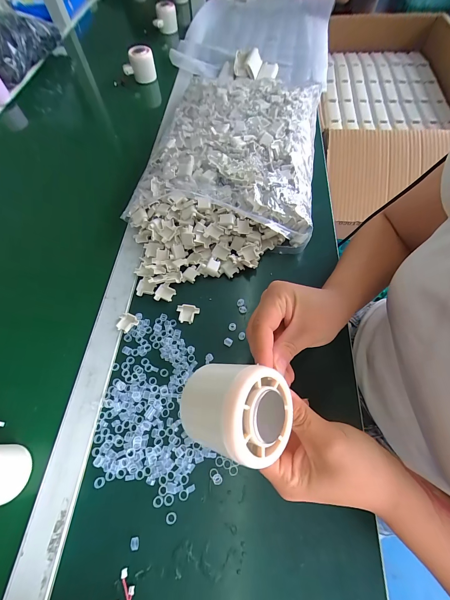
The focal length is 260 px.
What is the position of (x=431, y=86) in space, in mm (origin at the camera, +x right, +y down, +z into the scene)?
(667, -690, 834)

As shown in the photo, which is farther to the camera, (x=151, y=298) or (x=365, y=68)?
(x=365, y=68)

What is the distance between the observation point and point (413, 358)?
0.234 m

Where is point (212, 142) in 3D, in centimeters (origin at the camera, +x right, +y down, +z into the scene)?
(-2.1, -25.6, 42.0)

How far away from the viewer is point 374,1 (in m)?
0.890

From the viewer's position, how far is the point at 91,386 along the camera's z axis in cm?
31.4

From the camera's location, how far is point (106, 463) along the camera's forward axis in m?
0.274

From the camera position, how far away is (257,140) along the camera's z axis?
420 millimetres

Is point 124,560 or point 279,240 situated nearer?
point 124,560

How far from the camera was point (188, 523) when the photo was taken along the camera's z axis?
25.2cm

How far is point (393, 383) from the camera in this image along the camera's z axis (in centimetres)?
29.4

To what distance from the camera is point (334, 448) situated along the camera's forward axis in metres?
0.171

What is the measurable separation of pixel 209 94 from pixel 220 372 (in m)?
0.549

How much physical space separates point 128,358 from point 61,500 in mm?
152

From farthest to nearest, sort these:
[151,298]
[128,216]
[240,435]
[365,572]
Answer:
[128,216], [151,298], [365,572], [240,435]

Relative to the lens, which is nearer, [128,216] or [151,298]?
[151,298]

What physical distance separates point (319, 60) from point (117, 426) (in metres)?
1.096

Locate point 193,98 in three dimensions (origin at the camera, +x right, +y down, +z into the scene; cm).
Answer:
(-6.3, -39.9, 51.1)

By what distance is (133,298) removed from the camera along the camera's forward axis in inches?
14.40

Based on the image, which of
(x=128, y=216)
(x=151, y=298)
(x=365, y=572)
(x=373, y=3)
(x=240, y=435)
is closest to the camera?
(x=240, y=435)

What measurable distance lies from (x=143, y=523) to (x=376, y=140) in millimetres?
761

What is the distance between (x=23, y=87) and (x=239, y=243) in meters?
0.738

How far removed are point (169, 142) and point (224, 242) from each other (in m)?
0.193
